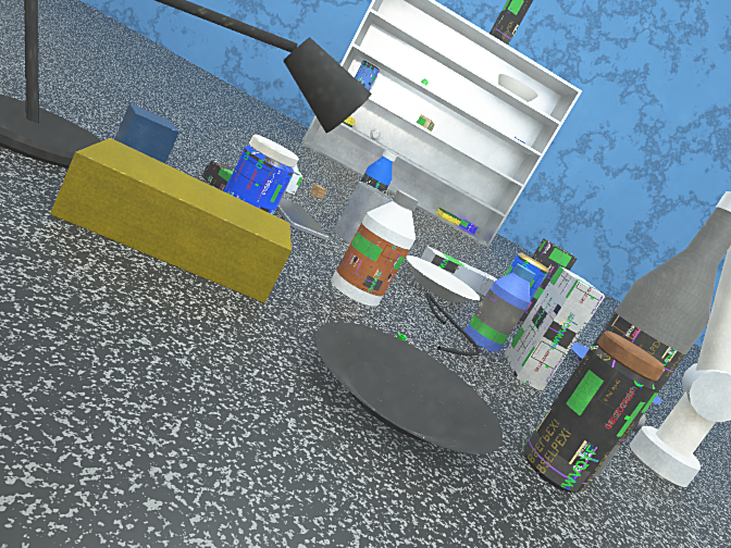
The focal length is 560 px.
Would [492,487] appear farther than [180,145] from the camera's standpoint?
No

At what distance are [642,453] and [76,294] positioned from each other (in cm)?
62.8

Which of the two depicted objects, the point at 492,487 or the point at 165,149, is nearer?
the point at 492,487

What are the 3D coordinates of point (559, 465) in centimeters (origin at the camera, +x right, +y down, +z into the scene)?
(16.7, 16.4, 47.1)

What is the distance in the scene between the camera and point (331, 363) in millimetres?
445

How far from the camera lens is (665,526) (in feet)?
1.708

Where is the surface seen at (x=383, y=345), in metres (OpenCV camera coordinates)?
(0.018, 0.069, 0.548)

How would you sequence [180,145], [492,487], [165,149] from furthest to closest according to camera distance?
[180,145]
[165,149]
[492,487]

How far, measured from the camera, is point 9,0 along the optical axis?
62.79 inches

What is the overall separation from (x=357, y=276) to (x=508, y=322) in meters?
0.238

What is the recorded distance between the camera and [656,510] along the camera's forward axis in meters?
0.548

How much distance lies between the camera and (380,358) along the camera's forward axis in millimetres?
533

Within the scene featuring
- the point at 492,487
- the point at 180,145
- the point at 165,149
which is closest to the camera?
the point at 492,487

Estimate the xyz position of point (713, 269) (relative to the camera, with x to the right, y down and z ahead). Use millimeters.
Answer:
(326, -5, 506)

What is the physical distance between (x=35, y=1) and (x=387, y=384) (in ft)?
1.724

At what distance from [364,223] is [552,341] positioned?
0.284 metres

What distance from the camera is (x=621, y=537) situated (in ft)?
1.492

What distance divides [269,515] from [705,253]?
1.476 feet

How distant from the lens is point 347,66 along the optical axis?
2.215 metres

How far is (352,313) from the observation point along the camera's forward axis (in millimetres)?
635

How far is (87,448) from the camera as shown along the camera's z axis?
270 millimetres

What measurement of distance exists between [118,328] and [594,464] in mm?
390
